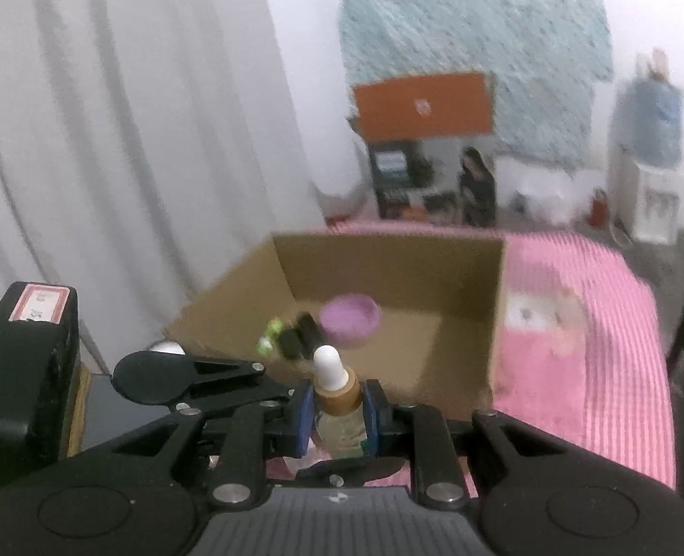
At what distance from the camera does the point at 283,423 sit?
9.0 cm

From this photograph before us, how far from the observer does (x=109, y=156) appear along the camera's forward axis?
1004 mm

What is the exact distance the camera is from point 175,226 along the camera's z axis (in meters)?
1.27

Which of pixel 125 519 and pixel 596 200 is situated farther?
pixel 596 200

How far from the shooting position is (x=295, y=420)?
9.2 cm

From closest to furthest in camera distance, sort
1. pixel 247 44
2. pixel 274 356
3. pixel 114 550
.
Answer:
pixel 114 550 < pixel 274 356 < pixel 247 44

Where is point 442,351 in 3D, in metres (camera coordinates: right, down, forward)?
(0.114, 0.082, 0.394)

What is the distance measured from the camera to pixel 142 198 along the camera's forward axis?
3.777 feet

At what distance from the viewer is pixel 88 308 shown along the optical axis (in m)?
0.99

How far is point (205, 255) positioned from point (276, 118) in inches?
25.15

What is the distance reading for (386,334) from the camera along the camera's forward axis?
442 millimetres

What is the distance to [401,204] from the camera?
4.179 ft

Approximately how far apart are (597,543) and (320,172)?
1626 millimetres

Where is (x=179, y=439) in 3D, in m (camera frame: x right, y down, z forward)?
(-0.037, 0.036, 0.070)

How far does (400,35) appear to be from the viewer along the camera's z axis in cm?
147.6

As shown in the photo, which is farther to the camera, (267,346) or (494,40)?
(494,40)

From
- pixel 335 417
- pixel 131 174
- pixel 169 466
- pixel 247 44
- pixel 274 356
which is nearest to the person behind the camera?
pixel 169 466

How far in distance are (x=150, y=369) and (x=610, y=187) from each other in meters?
1.95

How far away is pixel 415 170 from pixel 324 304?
830mm

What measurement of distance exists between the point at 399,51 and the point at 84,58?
4.564 ft

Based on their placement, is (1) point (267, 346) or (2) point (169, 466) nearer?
(2) point (169, 466)

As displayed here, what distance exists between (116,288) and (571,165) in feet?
6.63

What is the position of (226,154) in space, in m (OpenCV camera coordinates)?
(-0.468, -0.508, 1.365)
